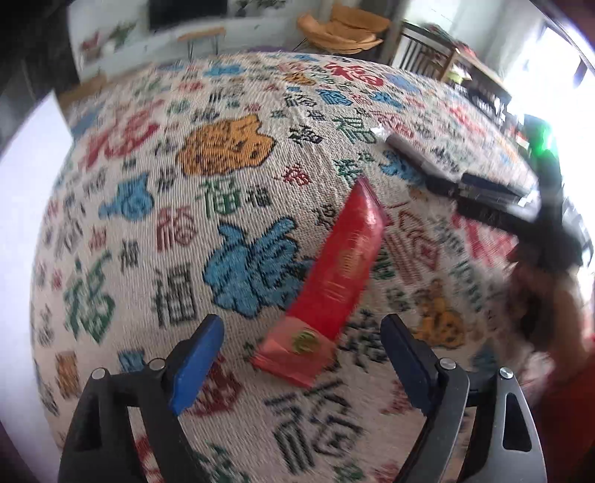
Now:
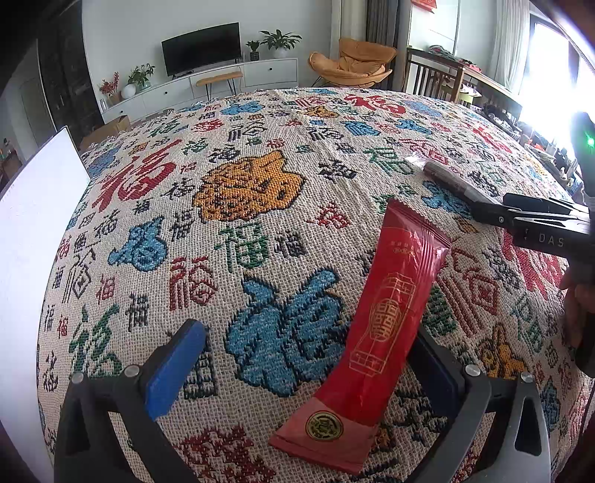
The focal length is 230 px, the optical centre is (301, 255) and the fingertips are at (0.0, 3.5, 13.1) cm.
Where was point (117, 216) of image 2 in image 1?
[104, 173]
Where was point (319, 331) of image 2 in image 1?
[278, 266]
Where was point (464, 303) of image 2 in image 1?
[405, 256]
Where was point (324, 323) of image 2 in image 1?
[283, 260]
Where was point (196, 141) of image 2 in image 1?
[178, 102]
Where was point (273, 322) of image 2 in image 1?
[242, 258]
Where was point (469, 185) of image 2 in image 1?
[426, 160]
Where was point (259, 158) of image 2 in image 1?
[236, 121]
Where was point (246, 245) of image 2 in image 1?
[222, 196]
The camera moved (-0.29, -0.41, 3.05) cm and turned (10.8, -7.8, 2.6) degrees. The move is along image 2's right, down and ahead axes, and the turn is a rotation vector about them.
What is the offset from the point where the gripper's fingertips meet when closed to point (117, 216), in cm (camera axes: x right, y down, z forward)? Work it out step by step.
In image 1: (104, 173)
Lens distortion: too large to triangulate
Depth by eye ≈ 16.3 cm
Right of the camera ≈ -17.4 cm
Down from the camera ≈ -3.7 cm
Offset = (right, down, depth) - fingertips = (-17.4, -3.7, 16.3) - (0.0, 3.5, 13.1) = (-17.4, -7.2, 3.2) cm
Between the fingers? no
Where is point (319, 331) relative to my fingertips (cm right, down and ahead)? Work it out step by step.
In image 1: (278, 266)
Lens distortion: too large to triangulate
Depth by eye ≈ 11.1 cm
Right of the camera = (x - centre x) * depth / focal length = (319 - 301) * 11.1 / 230 = 0.9 cm
Down from the camera = (y - centre y) * depth / focal length = (331 - 255) * 11.1 / 230 = 3.7 cm
Offset = (right, down, depth) - fingertips = (0.9, 3.7, 11.1) - (0.0, 3.5, 13.1) = (0.9, 0.2, -2.0) cm
Between the fingers? yes
